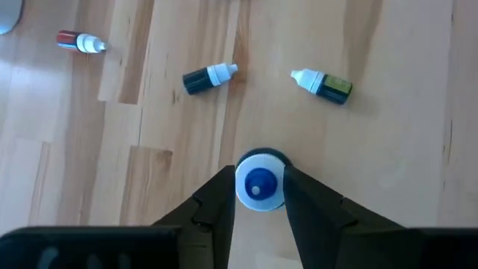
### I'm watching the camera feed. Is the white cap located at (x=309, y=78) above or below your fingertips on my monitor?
Above.

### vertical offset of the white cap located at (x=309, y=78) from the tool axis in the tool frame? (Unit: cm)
Up: 3.3 cm.

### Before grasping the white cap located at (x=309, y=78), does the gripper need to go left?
Nope.

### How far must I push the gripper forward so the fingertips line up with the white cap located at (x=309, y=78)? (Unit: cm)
10.5 cm.

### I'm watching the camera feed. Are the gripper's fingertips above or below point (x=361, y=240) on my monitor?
Above.

